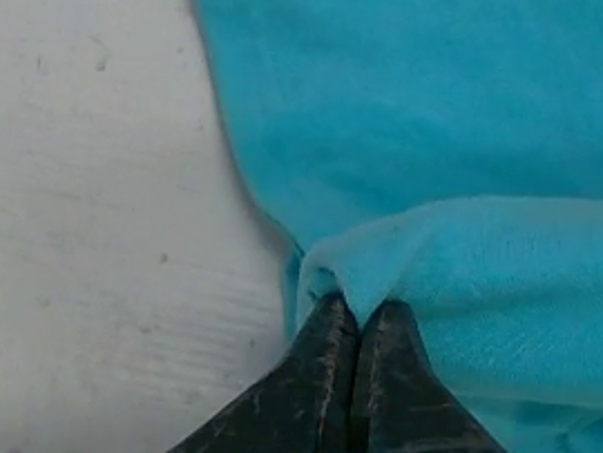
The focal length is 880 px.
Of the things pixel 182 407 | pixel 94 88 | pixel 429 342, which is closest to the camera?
pixel 429 342

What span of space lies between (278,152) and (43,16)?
0.08 m

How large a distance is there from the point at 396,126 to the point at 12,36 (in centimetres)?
11.9

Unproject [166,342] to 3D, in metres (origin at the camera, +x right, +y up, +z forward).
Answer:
(-0.038, -0.033, 0.258)

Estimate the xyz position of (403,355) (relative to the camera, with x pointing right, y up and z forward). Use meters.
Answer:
(0.013, -0.017, 0.114)

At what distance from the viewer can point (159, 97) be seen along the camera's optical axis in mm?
276

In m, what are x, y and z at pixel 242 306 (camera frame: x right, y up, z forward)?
(-0.017, -0.024, 0.263)

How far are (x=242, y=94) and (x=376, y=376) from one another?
17.7 cm

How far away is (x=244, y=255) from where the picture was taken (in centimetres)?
26.7

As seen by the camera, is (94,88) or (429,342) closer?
(429,342)

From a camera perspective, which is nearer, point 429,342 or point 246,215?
point 429,342

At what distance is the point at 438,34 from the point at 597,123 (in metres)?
0.06

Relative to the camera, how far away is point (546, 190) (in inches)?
10.67

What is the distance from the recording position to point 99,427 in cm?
25.1

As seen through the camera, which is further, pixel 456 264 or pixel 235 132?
pixel 235 132

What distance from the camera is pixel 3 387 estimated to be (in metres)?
0.25

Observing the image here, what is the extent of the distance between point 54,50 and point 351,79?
0.297 feet

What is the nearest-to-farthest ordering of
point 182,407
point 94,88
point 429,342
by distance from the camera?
1. point 429,342
2. point 182,407
3. point 94,88

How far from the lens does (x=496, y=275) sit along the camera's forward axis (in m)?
0.15

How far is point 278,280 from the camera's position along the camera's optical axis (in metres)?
0.27

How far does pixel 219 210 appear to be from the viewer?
269 mm

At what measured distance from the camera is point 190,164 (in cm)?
27.2

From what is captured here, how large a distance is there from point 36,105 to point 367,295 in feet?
0.54
